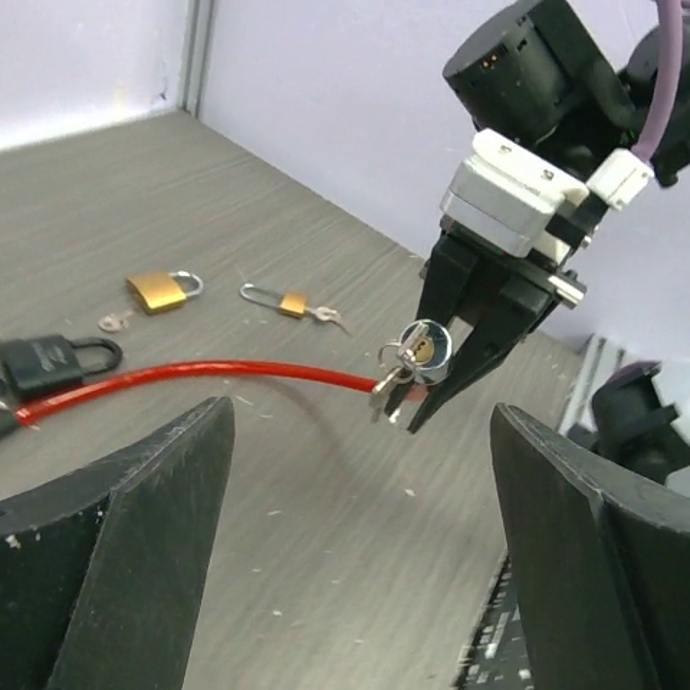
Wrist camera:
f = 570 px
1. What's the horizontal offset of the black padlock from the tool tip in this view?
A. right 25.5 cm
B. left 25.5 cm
B
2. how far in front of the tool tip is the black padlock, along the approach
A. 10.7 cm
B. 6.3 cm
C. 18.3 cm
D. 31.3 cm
C
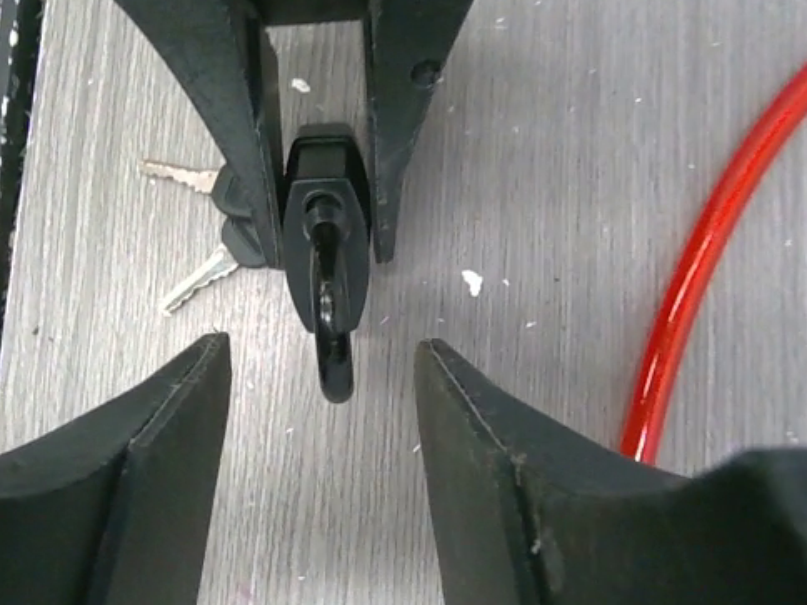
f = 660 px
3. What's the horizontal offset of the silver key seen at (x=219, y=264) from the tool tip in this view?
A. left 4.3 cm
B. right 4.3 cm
A
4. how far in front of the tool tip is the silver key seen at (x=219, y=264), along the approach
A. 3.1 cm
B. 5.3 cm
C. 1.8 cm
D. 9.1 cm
D
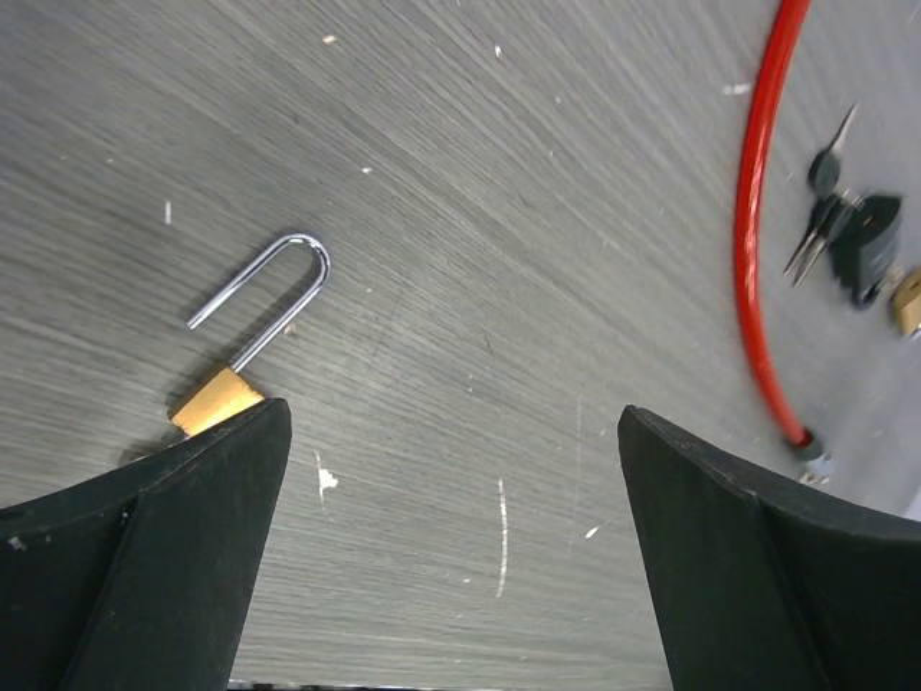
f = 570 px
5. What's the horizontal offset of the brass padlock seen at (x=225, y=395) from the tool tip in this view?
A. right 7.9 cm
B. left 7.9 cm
B
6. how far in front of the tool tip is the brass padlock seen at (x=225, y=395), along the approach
2.9 cm.
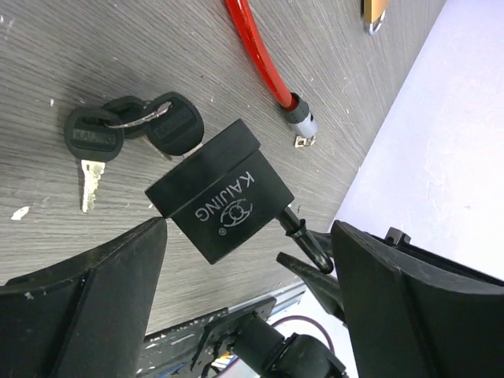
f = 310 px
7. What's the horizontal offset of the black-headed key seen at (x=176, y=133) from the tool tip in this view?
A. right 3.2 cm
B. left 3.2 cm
B
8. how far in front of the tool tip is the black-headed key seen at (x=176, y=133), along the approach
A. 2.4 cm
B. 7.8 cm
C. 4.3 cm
A
